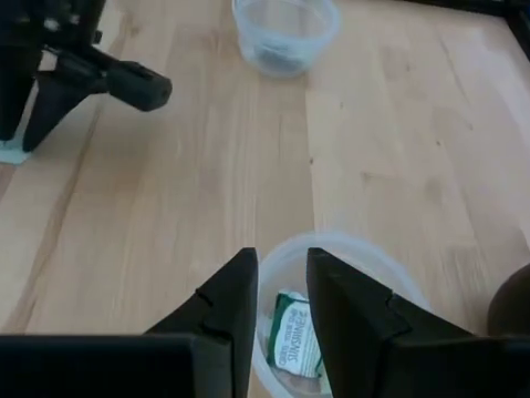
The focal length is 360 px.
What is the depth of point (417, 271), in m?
0.275
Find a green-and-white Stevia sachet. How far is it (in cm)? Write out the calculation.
Pixel: (293, 348)
Endpoints: (294, 293), (294, 374)
Size in pixels = 374 - 293 = 81 px
Actual size ≈ 4.9 cm
Distance = focal length · actual size / size in pixels = 360 · 4.9 / 81 = 21.8 cm
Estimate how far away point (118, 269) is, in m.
0.244
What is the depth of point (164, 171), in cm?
29.1
